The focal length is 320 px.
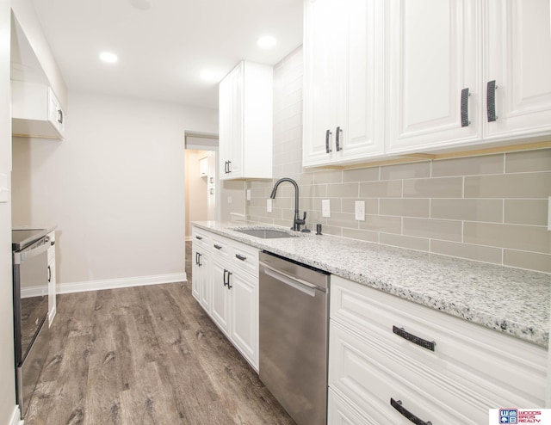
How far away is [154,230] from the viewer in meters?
4.32

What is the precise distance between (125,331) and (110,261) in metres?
1.63

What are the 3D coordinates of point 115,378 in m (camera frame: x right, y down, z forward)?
(-1.03, 1.07, 2.04)

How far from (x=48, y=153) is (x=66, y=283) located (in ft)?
5.17

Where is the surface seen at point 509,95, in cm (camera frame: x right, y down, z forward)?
(73, -37, 99)

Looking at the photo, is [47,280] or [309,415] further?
[47,280]

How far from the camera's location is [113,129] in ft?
13.3

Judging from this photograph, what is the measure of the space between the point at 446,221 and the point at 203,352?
1.91 meters

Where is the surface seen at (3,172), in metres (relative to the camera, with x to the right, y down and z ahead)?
(-1.28, -0.19, 1.50)

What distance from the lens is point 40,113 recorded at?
2.73m

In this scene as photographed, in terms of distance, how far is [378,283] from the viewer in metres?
1.04

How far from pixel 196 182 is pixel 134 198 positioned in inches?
170

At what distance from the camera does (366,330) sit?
3.62 feet

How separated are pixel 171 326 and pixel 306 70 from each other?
2407 millimetres

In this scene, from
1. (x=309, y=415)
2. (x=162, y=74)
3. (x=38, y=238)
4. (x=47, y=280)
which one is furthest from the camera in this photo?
(x=162, y=74)

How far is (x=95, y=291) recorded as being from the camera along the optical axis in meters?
3.95

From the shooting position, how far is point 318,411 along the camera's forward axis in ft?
4.43

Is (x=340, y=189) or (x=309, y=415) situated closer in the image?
(x=309, y=415)

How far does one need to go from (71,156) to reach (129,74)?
1305 millimetres

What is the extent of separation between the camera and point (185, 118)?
4430 mm

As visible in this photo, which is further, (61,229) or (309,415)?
(61,229)

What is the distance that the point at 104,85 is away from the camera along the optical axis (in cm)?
369

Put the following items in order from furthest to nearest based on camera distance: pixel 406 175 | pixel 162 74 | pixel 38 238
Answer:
1. pixel 162 74
2. pixel 38 238
3. pixel 406 175
